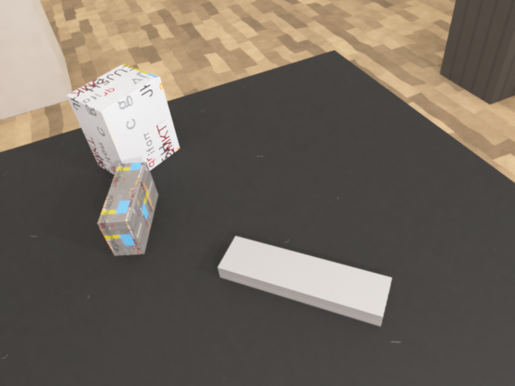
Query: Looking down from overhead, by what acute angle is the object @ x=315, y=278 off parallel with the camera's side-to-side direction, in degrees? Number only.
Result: 23
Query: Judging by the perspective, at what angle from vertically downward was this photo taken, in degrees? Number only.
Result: 46
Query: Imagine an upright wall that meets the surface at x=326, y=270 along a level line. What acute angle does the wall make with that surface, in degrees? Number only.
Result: 90
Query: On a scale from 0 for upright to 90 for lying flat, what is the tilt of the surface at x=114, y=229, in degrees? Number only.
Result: 0
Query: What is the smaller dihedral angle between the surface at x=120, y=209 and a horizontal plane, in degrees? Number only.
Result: 0
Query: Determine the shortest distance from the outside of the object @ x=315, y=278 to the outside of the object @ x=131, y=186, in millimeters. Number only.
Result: 74
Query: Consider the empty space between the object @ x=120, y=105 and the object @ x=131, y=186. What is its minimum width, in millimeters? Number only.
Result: 19
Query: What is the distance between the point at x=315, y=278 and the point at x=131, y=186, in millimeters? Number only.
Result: 175
